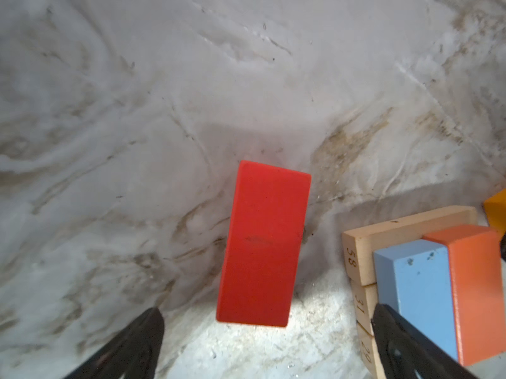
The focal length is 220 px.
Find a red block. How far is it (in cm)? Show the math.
Pixel: (271, 190)
Endpoints: (227, 240), (299, 251)
Size in pixels = sqrt((299 - 227)**2 + (251 - 240)**2) = 73 px
Real size ~ 3.1 cm
Depth = focal length * real size / size in pixels = 220 * 3.1 / 73 = 9.3 cm
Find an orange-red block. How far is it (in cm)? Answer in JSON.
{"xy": [472, 241], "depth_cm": 10.1}
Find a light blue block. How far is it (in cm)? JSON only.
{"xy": [410, 266], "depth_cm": 9.6}
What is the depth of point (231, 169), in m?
0.11
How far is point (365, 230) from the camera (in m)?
0.12
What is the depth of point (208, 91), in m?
0.11
